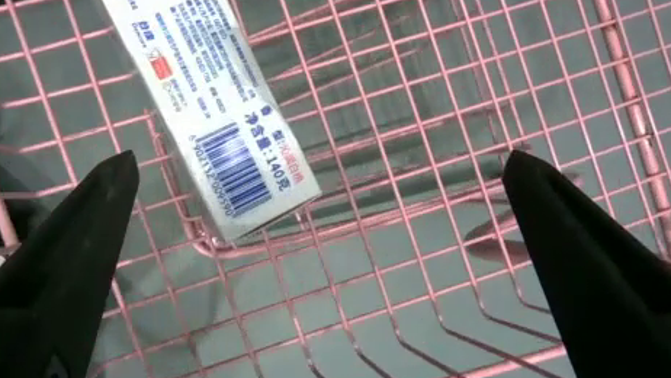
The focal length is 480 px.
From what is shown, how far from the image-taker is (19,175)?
2.506ft

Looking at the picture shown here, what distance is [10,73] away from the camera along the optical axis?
75.5 cm

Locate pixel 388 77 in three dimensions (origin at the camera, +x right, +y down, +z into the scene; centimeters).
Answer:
(8.8, -19.6, 86.4)

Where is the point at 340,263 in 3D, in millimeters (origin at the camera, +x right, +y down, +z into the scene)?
(3, 134, 860)

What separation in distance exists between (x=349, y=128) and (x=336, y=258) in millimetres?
231

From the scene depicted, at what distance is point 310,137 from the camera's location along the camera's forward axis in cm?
84.1

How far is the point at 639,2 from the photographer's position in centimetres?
95.3

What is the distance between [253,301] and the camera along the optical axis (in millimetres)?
832

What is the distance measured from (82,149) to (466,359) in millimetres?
780

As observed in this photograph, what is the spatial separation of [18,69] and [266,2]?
1.456ft

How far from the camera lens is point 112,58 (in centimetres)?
77.8

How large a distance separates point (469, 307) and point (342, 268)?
0.25 meters

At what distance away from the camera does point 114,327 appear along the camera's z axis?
79.0 cm

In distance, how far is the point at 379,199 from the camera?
85.2 centimetres

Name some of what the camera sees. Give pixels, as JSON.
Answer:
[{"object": "box", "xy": [188, 76]}]
